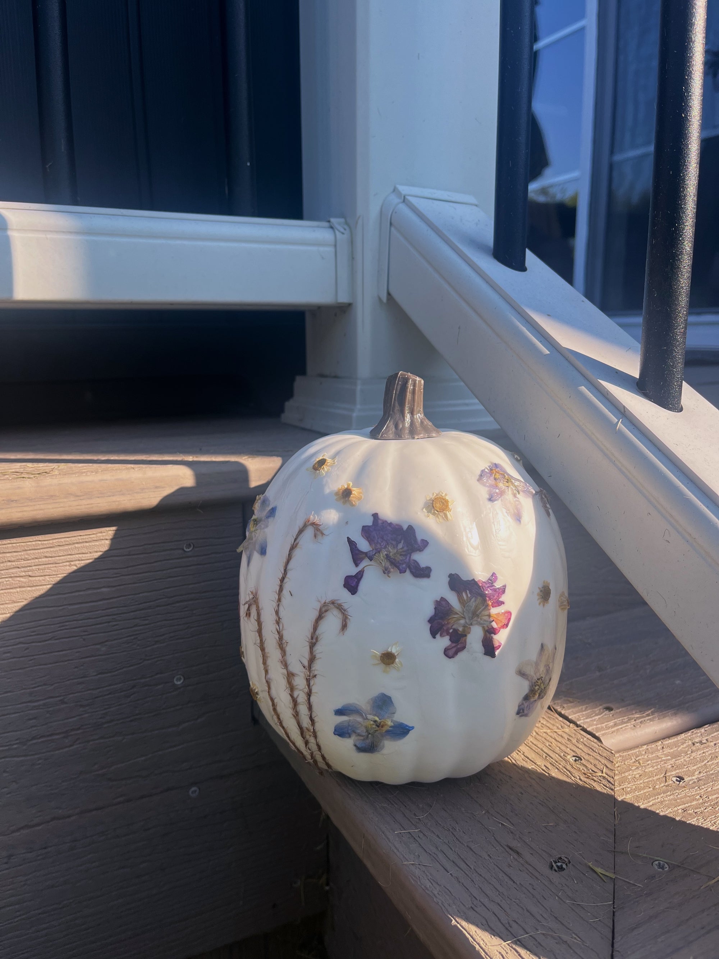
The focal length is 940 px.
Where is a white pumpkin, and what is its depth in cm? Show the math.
Position in the image: (404, 600)
Opposite edges: (401, 373), (404, 781)
Apparent span = sqrt((404 - 401)**2 + (781 - 373)**2) = 408 px
Real span ~ 19.0 cm
Distance = focal length * real span / apparent span = 940 * 19.0 / 408 = 43.8 cm
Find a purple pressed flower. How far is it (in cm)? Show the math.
Position in the image: (470, 614)
Opposite edges: (444, 651), (497, 585)
Apparent span = sqrt((497 - 444)**2 + (651 - 585)**2) = 85 px
Real span ~ 3.8 cm
Distance = focal length * real span / apparent span = 940 * 3.8 / 85 = 42.0 cm
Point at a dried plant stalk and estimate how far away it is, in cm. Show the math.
Position in the image: (280, 632)
Opposite edges: (307, 757), (309, 517)
Apparent span = sqrt((309 - 307)**2 + (757 - 517)**2) = 240 px
Real span ~ 11.4 cm
Distance = focal length * real span / apparent span = 940 * 11.4 / 240 = 44.6 cm
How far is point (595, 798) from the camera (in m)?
0.45
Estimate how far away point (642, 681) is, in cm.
55.0
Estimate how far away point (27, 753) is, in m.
0.53
